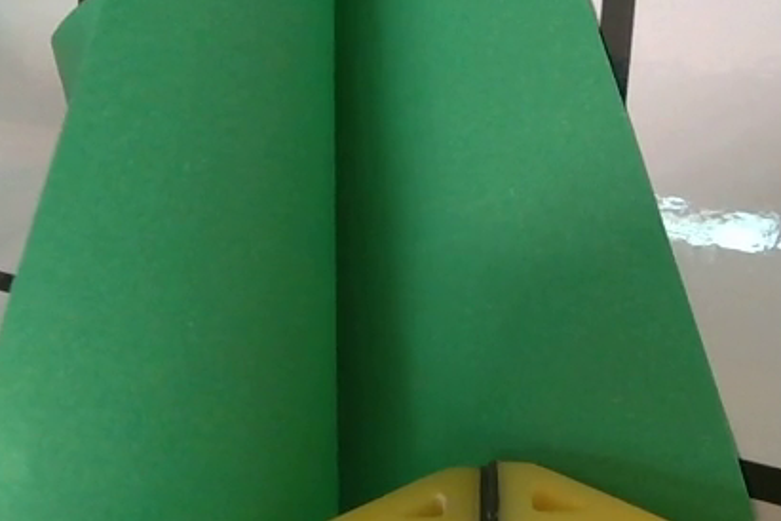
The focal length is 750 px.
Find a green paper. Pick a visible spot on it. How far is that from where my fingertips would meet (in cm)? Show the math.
Where the fingertips would meet: pixel (491, 509), depth ≈ 9.3 cm
Green paper: pixel (152, 438), depth ≈ 7.5 cm
Ahead = object depth − fingertip depth = 7.5 − 9.3 = -1.8 cm
Right of the fingertips ≈ -3.5 cm
Down from the fingertips ≈ -1.4 cm
Distance = √(ahead² + right² + down²) = √((-1.8)² + (-3.5)² + (-1.4)²) = 4.2 cm
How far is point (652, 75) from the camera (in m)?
0.08
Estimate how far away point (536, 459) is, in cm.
8.9
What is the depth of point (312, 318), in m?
0.09
